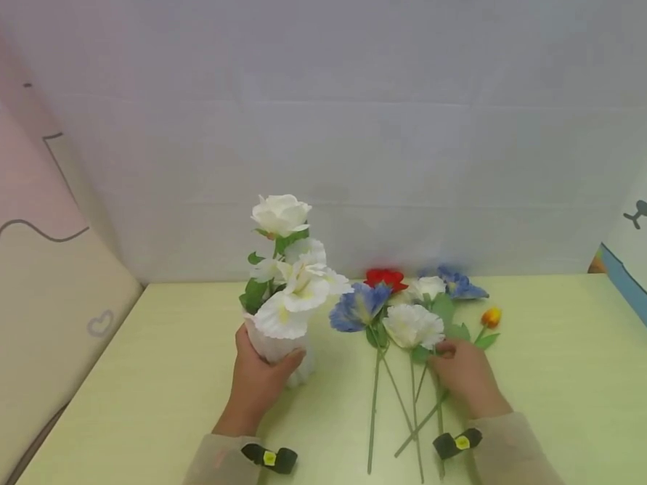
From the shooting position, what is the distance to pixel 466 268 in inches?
26.85

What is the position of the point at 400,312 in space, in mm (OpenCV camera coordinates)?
(134, 136, 595)

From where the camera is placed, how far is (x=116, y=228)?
0.728 m

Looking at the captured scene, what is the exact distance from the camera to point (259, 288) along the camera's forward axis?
473 mm

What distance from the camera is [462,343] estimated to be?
1.696 feet

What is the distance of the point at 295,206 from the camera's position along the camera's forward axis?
1.399 ft

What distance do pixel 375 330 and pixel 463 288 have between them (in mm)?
189

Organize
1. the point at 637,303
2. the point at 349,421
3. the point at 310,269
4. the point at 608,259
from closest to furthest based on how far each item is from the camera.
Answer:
the point at 310,269 → the point at 349,421 → the point at 637,303 → the point at 608,259

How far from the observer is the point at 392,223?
623 millimetres

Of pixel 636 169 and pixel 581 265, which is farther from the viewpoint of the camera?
pixel 581 265

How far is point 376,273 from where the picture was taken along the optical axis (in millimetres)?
687

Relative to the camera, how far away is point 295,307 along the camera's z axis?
40.1 centimetres

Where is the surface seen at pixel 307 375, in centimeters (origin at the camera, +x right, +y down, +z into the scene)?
(-2.5, 24.3, 58.9)

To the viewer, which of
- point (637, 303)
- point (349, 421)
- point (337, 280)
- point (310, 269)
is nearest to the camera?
point (310, 269)

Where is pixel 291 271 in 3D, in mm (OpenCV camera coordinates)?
(-36, 38, 424)

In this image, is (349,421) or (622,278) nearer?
(349,421)

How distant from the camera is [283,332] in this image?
1.374 feet

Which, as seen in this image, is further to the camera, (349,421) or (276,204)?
(349,421)

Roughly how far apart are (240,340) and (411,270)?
0.352 m

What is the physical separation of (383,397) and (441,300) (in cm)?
21.1

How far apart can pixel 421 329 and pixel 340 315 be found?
0.528ft

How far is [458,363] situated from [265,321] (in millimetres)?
285

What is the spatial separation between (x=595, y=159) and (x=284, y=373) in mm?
613
